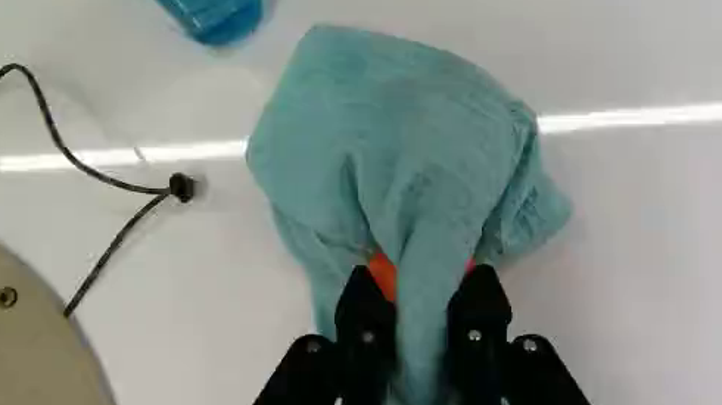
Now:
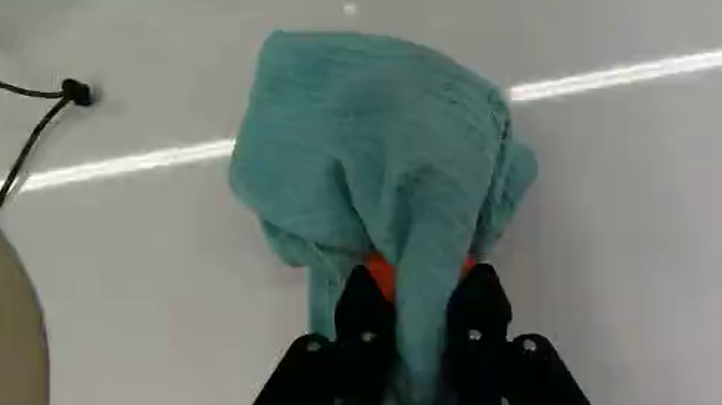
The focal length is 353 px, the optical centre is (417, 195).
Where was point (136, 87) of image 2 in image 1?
[242, 185]
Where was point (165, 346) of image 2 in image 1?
out of view
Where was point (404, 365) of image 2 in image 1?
moved
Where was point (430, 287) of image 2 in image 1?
moved
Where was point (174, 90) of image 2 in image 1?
hidden
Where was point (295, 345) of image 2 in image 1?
on the gripper
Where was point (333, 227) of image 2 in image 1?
moved
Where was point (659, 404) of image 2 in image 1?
out of view
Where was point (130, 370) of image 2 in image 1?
out of view
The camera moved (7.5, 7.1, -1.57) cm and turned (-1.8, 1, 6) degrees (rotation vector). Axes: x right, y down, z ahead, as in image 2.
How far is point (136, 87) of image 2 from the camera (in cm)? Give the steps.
Match in image 1: (242, 185)
Lens distortion: small
With the camera's turn undone = (242, 185) rotated by (1.8, -1, -6) degrees = (233, 193)
Shift in y = 193 - 87 = 106 px
Pixels from centre = 193 - 195 = -2 px
Depth = (focal length * move down - pixels from centre * move ahead) / shift = (353 * 7.1 - (-2) * (-1.57)) / 106 = (2506.3 - 3.14) / 106 = 2503.16 / 106 = 23.6 cm
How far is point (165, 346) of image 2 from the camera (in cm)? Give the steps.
Match in image 1: out of view, so can't triangulate
Depth: about 20.1 cm
